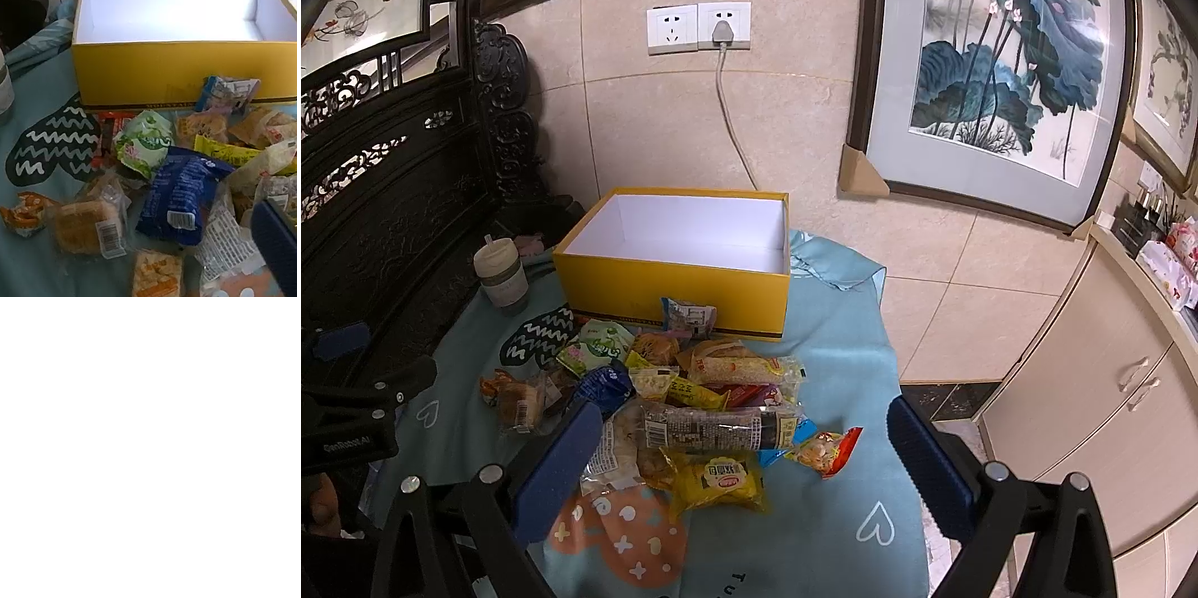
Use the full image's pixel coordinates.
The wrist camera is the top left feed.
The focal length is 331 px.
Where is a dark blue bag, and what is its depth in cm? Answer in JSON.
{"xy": [180, 194], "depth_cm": 30.6}
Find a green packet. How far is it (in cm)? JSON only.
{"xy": [142, 143], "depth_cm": 39.3}
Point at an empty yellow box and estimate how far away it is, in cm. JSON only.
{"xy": [190, 70], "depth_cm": 40.8}
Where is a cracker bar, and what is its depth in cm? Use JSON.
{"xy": [155, 289], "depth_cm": 27.5}
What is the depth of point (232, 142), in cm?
40.3
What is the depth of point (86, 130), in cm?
45.1
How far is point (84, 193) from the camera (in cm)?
35.6
